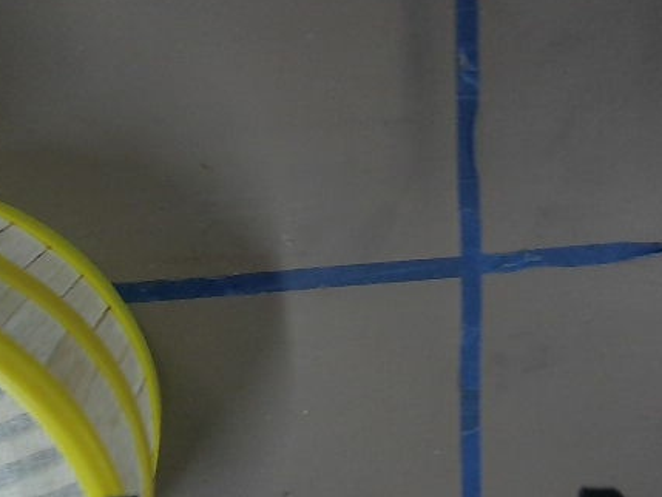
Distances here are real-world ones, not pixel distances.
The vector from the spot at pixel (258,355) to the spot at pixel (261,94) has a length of 4.7 in.
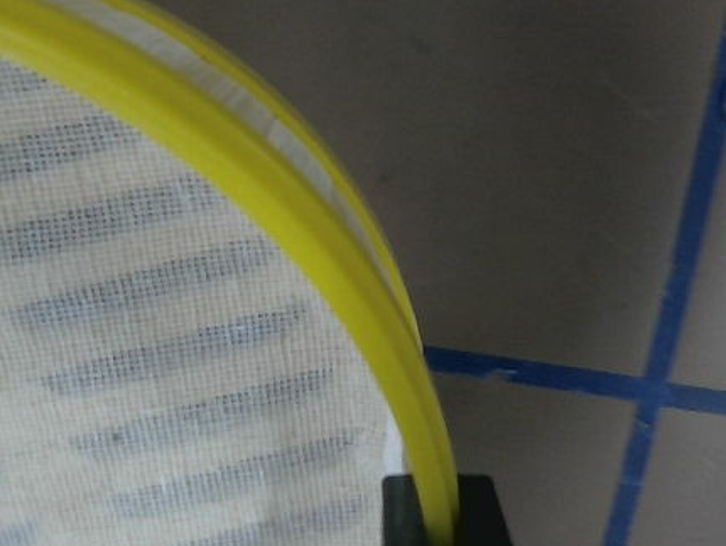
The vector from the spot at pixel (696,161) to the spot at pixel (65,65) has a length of 9.3 in.
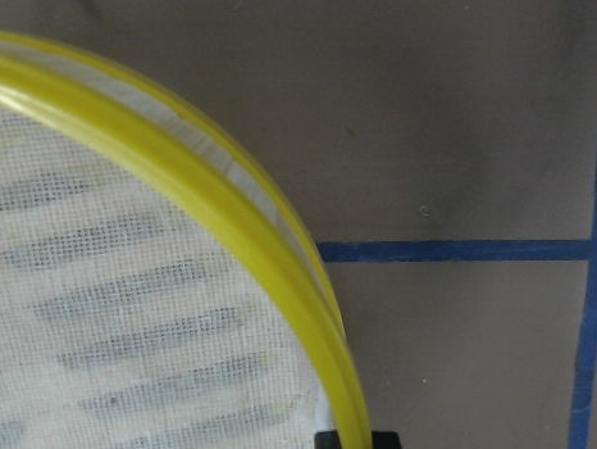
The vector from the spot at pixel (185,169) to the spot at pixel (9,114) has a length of 2.2 in.
